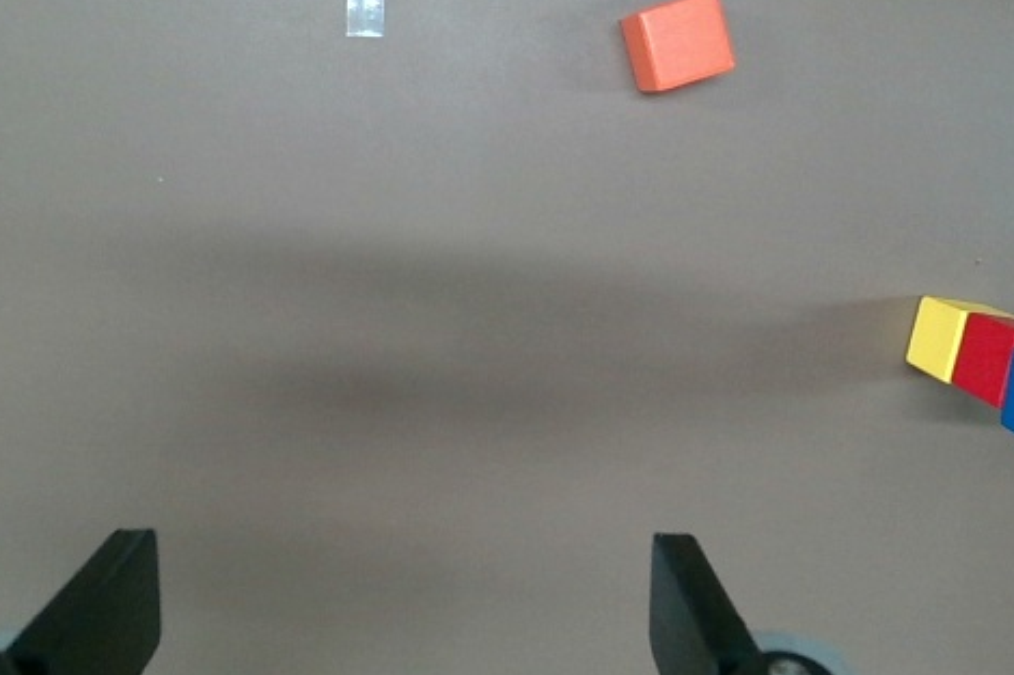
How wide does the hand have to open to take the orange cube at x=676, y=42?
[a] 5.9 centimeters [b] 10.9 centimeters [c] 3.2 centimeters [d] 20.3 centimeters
[a] 5.9 centimeters
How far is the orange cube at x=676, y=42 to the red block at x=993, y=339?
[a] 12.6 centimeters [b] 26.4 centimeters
[b] 26.4 centimeters
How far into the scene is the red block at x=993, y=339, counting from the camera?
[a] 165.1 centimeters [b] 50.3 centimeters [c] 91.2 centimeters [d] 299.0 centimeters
[b] 50.3 centimeters
